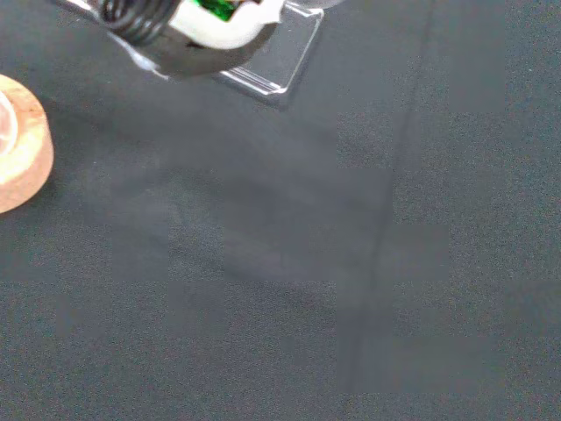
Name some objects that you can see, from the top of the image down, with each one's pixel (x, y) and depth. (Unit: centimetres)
1. clear plastic tray: [270, 74], 38.6 cm
2. round wooden object: [26, 148], 28.4 cm

